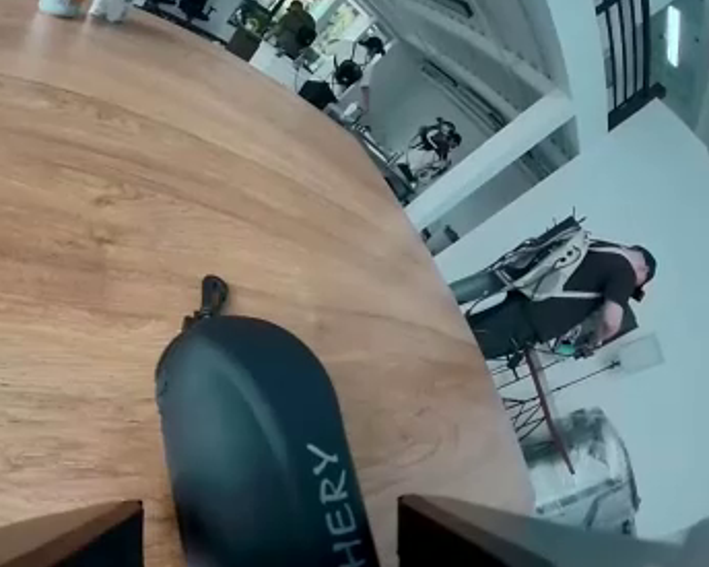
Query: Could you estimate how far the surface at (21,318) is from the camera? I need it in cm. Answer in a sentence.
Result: The camera sees the surface at (21,318) at a depth of 7.7 centimetres.
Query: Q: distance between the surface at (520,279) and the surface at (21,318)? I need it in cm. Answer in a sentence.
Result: The segment joining the surface at (520,279) and the surface at (21,318) has a length of 157.4 centimetres.
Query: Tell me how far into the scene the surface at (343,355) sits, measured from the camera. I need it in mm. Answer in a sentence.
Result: In camera coordinates, the surface at (343,355) has a depth of 230 millimetres.
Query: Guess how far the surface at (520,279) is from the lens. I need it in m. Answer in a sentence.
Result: From the viewpoint of this photo, the surface at (520,279) is 1.395 metres away.
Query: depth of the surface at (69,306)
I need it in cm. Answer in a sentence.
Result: The camera is separated from the surface at (69,306) by 9.6 centimetres.
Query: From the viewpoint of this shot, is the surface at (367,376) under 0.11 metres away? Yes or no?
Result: No
